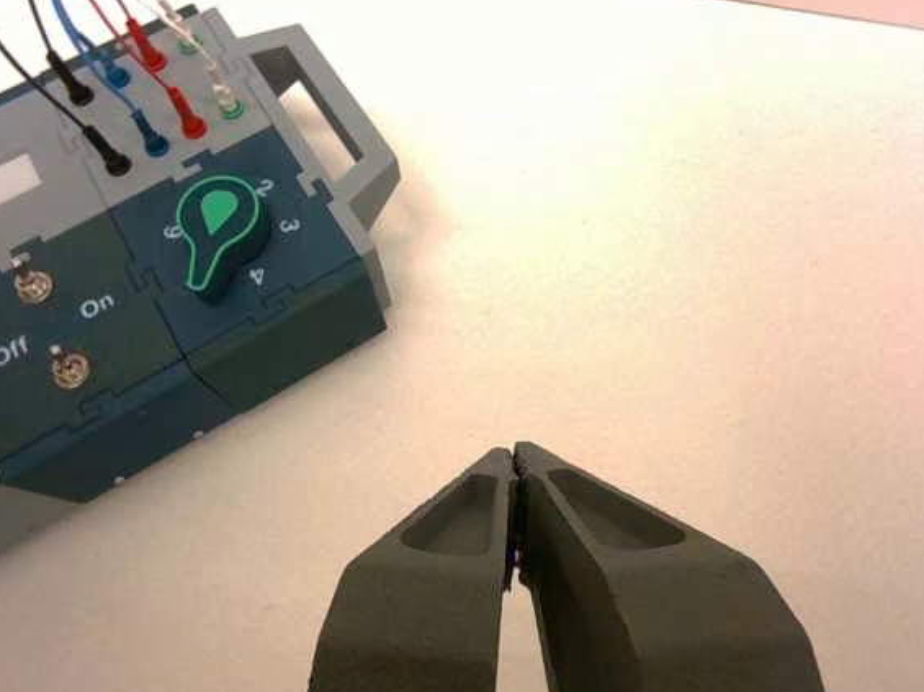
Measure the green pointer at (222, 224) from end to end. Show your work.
True span: about 5.4 cm
Endpoints: (216, 175), (230, 279)
Span in the image = sqrt((230 - 216)^2 + (279 - 175)^2) = 105 px
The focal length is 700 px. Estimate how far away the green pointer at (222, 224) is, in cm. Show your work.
Distance from the camera = focal length * true span / span in the image = 700 * 5.4 / 105 = 36.0 cm
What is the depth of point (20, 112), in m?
0.395
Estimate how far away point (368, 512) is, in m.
0.398
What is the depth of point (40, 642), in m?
0.374
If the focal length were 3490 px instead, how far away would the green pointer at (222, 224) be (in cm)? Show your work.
Distance from the camera = focal length * true span / span in the image = 3490 * 5.4 / 105 = 179.5 cm
